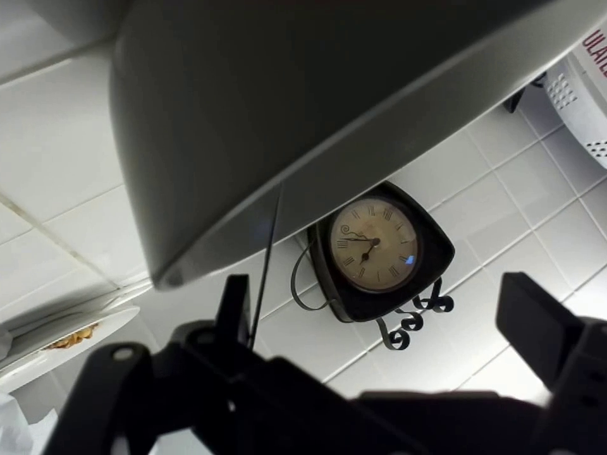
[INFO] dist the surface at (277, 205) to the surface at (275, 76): 108 mm
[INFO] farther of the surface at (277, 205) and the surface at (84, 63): The surface at (277, 205)
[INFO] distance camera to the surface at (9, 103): 127 mm
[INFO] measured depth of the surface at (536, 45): 155 mm
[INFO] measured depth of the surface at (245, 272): 605 mm
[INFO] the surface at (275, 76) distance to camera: 69 mm
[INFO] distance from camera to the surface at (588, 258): 727 mm
